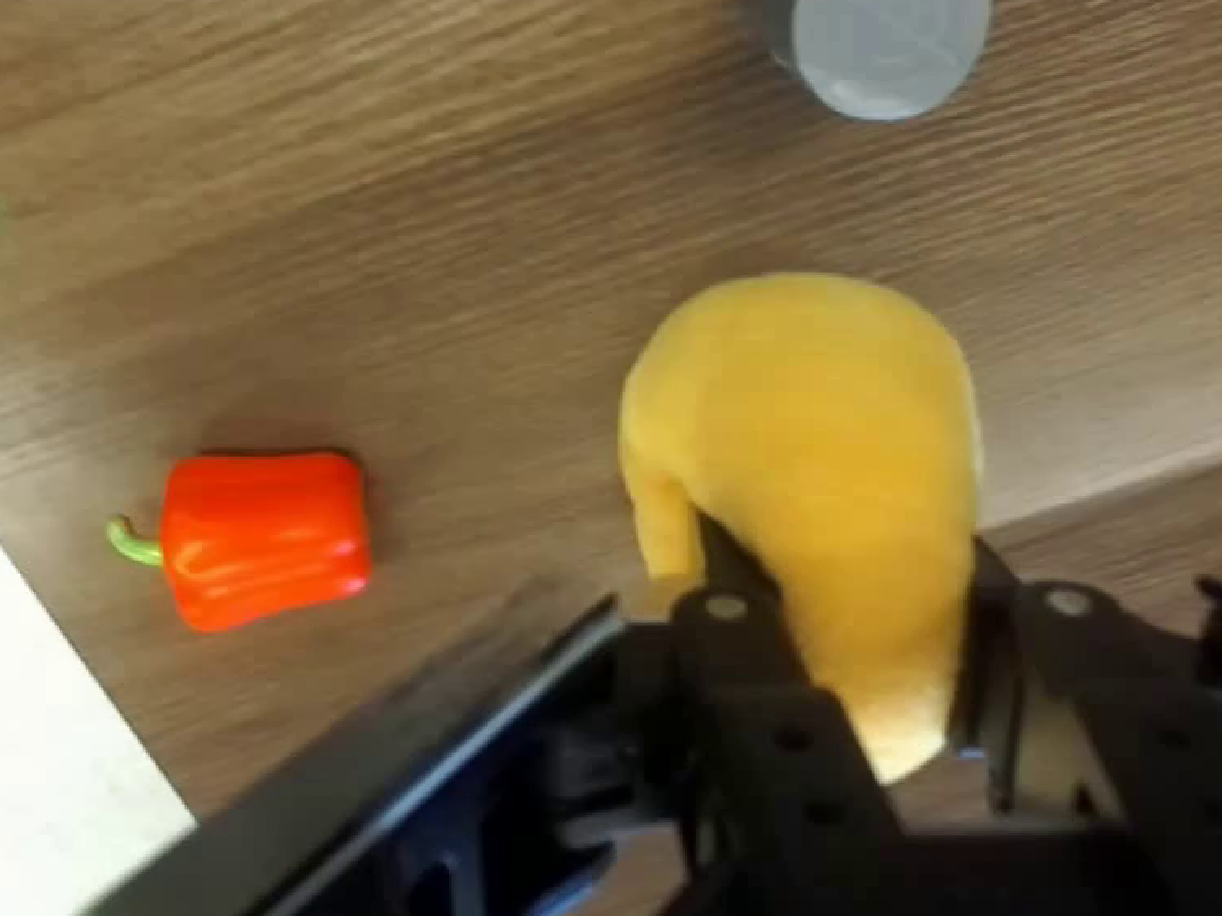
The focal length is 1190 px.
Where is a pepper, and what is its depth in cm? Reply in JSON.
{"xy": [269, 537], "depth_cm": 35.3}
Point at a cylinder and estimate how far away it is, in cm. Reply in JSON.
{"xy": [890, 17], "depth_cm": 24.9}
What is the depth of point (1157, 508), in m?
0.395
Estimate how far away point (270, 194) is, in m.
0.332
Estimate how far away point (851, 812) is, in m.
0.089
